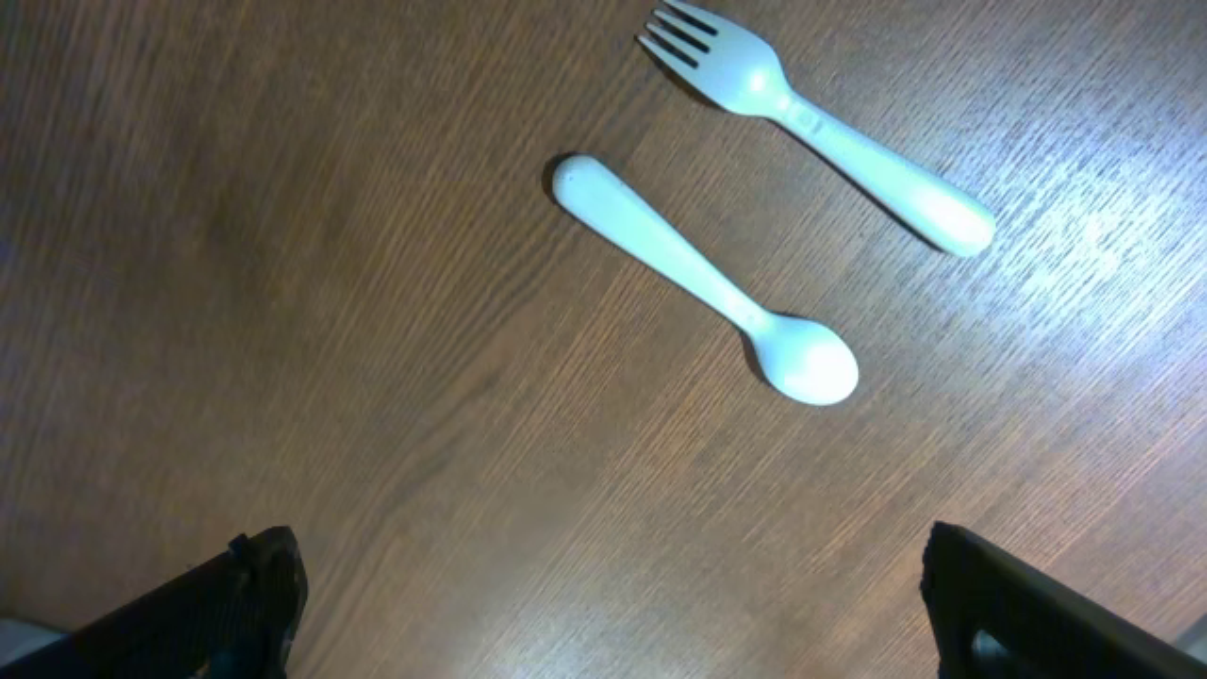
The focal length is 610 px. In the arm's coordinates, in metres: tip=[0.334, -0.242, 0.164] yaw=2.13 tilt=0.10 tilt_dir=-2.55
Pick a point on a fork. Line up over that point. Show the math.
Fork: pixel (727, 63)
Spot straight below the gripper: (601, 286)
Offset right in the picture ≈ 0.044 m
Offset up in the picture ≈ 0.086 m
Picture right, in the arm's axes = (cos(yaw), sin(yaw)) = (cos(2.13), sin(2.13)) = (-0.531, 0.848)
Picture up, in the arm's axes = (-sin(yaw), cos(yaw)) = (-0.848, -0.531)
Move = offset right * picture right + offset up * picture up = 0.044 * (-0.531, 0.848) + 0.086 * (-0.848, -0.531) = (-0.096, -0.008) m
Target = tip + move = (0.334, -0.242) + (-0.096, -0.008) = (0.238, -0.250) m
Distance to move = sqrt((-0.096)^2 + (-0.008)^2) = 0.096 m
Lined up to begin with (within 0.02 m)? 0.096 >= 0.02, so no
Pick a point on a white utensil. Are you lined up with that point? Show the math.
White utensil: pixel (806, 359)
Spot straight below the gripper: (601, 286)
Offset right in the picture ≈ 0.087 m
Offset up in the picture ≈ -0.029 m
Picture right, in the arm's axes = (cos(yaw), sin(yaw)) = (cos(2.13), sin(2.13)) = (-0.531, 0.848)
Picture up, in the arm's axes = (-sin(yaw), cos(yaw)) = (-0.848, -0.531)
Move = offset right * picture right + offset up * picture up = 0.087 * (-0.531, 0.848) + (-0.029) * (-0.848, -0.531) = (-0.022, 0.089) m
Target = tip + move = (0.334, -0.242) + (-0.022, 0.089) = (0.312, -0.153) m
Distance to move = sqrt((-0.022)^2 + 0.089^2) = 0.092 m
Lined up (within 0.02 m)? 0.092 >= 0.02, so no
